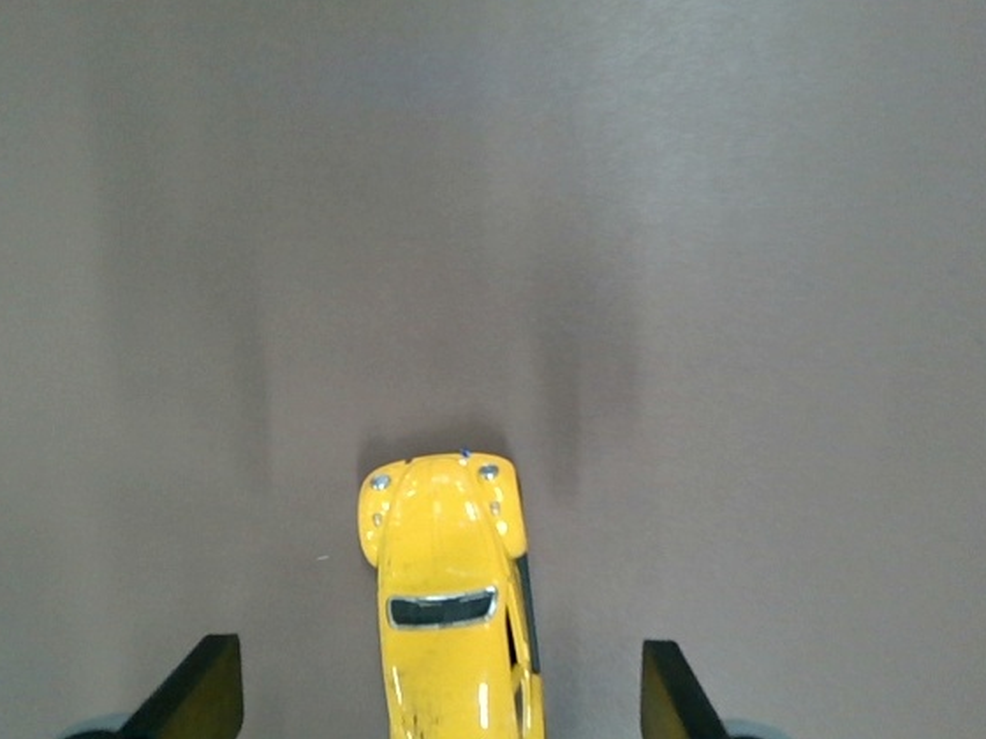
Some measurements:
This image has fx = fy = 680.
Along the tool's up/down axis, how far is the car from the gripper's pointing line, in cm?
The up/down offset of the car from the tool axis, in the gripper's own frame, is 2.4 centimetres up.
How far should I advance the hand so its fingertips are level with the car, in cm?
The approach depth from the fingertips to the car is about 2.3 centimetres.
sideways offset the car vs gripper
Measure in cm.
The side-to-side move that centers the gripper on the car is 0.2 centimetres left.
